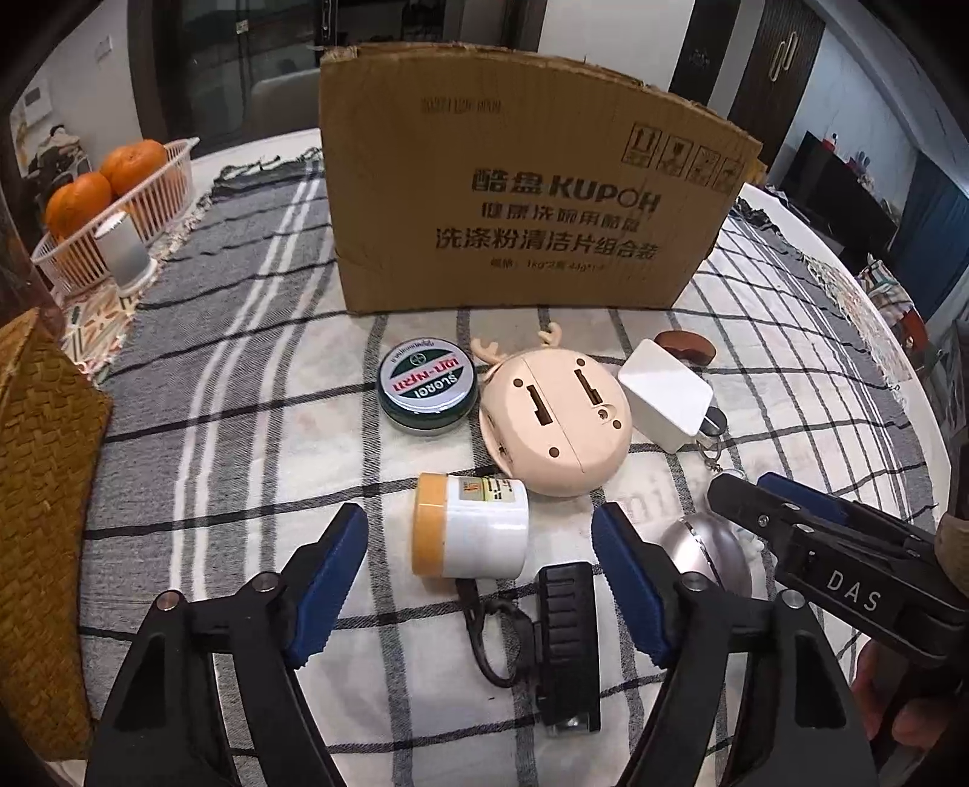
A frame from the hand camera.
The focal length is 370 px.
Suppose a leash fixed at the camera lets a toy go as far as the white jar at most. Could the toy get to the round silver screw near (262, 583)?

yes

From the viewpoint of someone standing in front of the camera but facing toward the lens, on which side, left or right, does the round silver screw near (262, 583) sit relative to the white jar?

right

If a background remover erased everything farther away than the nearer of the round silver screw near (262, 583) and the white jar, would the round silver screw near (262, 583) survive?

yes

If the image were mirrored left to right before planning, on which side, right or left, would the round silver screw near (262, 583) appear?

right

